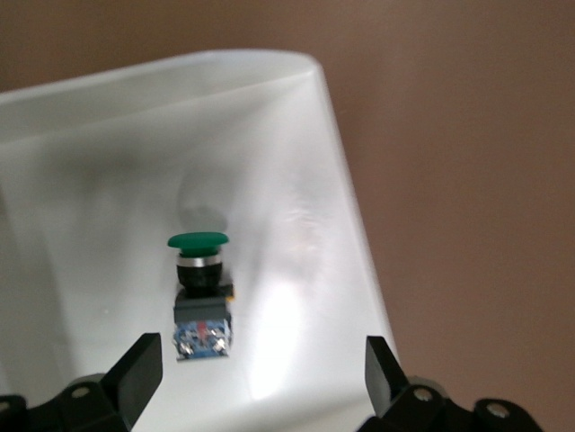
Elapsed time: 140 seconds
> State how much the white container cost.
Can't tell from the photo.
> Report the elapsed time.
140 seconds.
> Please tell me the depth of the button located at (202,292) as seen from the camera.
9.0 inches
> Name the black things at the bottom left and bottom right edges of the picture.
The gripper's fingers.
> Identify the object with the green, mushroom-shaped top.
A push button switch.
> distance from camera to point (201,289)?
9.0 inches
